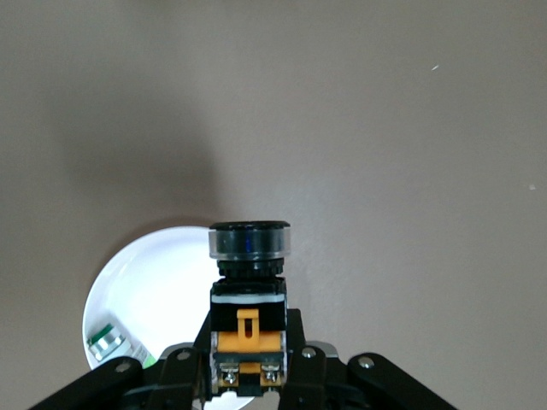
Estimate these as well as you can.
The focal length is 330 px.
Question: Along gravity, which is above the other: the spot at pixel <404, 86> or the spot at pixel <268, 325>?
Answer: the spot at pixel <268, 325>

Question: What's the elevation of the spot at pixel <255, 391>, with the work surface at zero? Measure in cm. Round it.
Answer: 20 cm

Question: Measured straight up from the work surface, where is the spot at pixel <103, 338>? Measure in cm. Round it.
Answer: 3 cm

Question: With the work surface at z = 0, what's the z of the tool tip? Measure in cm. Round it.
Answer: 16 cm

